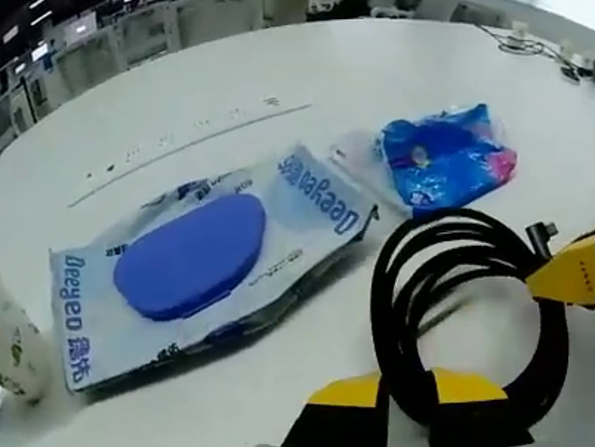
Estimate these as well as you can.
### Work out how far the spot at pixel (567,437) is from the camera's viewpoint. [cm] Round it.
8cm.

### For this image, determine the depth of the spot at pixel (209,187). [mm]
229mm.

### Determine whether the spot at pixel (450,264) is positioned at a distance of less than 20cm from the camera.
Yep.

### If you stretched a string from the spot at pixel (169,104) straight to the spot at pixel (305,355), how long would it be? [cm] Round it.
40cm.

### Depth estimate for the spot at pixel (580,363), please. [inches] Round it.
4in.

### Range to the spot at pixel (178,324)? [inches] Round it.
6in.

